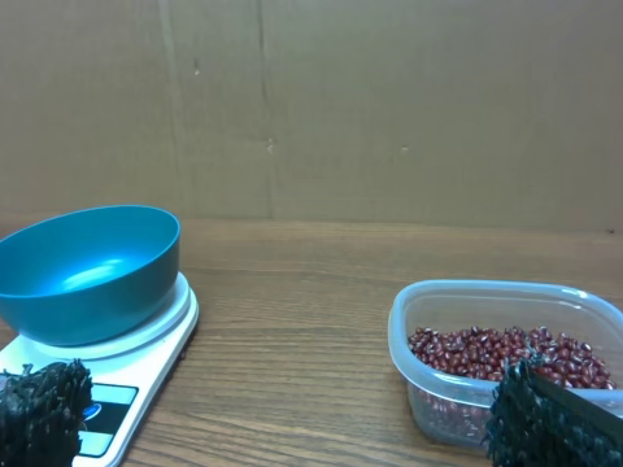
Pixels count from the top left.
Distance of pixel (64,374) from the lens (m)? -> Roughly 0.083 metres.
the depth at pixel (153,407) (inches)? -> Roughly 12.8 inches.
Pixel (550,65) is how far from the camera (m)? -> Roughly 0.513 metres.
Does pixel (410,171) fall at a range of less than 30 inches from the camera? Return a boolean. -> True
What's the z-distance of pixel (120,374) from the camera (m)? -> Roughly 0.326 metres.
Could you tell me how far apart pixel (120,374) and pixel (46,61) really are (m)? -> Roughly 0.537 metres.
